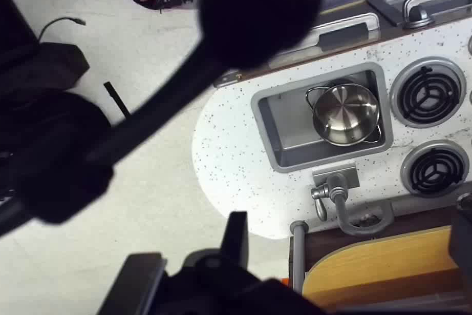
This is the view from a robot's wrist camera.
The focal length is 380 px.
The camera sees the grey sink at a depth of 78.7 cm.
The true width of the shiny silver pot is 13.4 cm.
The camera sees the shiny silver pot at a depth of 74.3 cm.
The segment joining the shiny silver pot near (346, 115) and the curved faucet near (341, 196) has a length of 16.1 cm.
